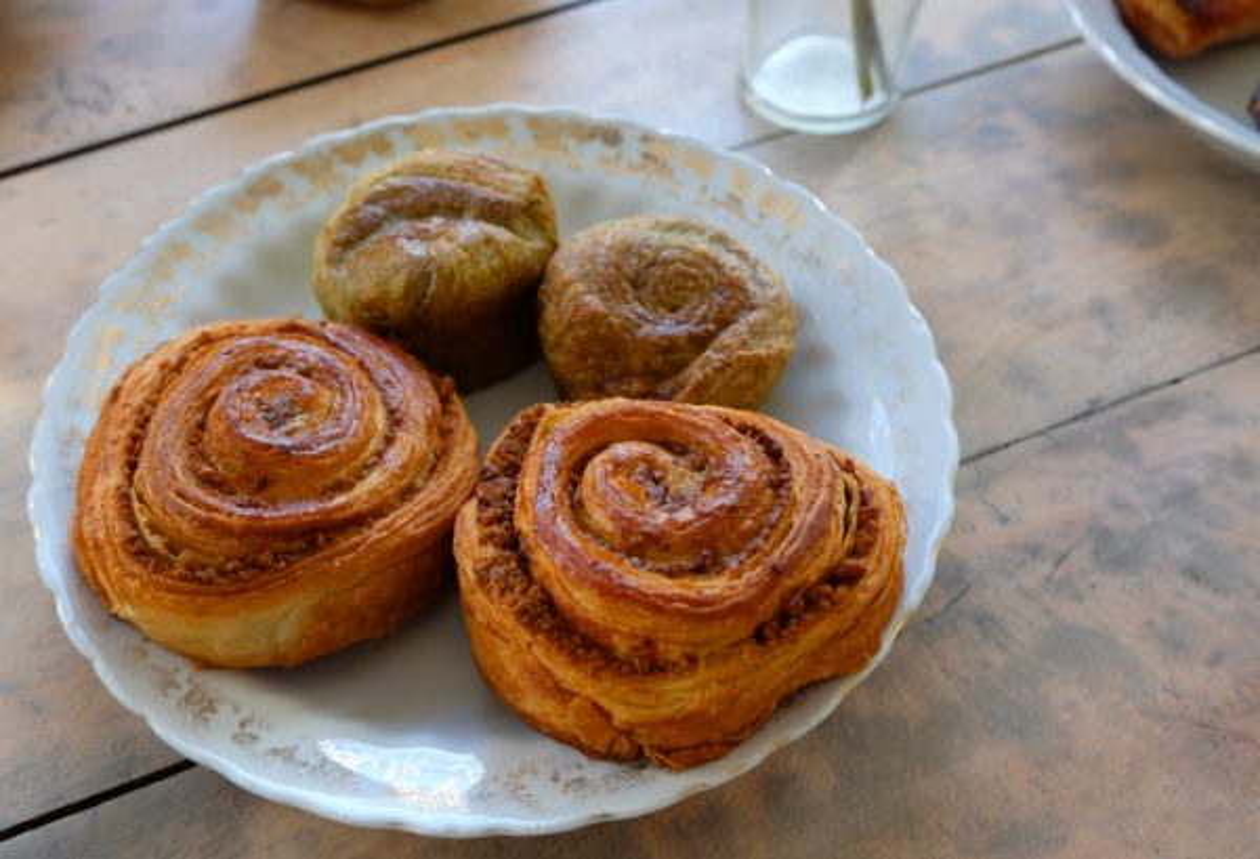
breadth of the cinnamon roll pastry at (670, 572): 106 mm.
the white ceramic plate at (427, 673) est. width: 249 mm.
